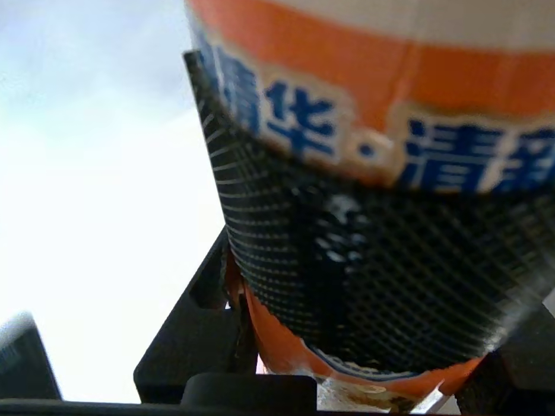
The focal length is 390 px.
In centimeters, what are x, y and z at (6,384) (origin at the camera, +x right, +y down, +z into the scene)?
(-29.4, 19.3, 44.3)

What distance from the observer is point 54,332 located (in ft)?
1.491

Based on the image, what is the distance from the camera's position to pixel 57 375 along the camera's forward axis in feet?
1.422

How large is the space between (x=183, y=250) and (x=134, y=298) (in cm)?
7.5

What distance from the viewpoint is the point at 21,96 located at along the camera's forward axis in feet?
1.218

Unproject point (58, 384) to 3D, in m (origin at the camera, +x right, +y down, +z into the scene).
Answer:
(-0.233, 0.189, 0.429)

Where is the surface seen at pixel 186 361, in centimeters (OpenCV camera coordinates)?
(-1.8, 3.1, 8.0)

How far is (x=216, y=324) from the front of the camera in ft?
0.285

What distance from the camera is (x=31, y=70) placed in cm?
35.9

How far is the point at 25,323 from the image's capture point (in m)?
0.466

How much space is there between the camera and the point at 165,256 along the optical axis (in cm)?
45.6

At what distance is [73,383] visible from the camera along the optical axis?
425 millimetres

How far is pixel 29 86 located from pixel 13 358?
29.8 cm

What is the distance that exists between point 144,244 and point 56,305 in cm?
12.2

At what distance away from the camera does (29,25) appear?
0.336 metres
